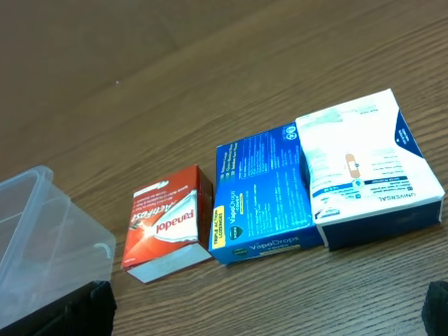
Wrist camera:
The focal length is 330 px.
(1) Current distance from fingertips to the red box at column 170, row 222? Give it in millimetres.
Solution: 181
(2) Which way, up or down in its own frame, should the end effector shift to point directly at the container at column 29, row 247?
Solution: down
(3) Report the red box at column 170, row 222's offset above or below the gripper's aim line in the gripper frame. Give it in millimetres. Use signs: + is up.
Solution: -68
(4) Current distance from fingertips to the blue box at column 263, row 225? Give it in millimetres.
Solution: 131
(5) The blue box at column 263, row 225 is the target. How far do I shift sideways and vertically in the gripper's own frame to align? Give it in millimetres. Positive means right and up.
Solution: (-1, -51)
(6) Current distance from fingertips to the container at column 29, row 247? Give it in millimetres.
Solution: 193
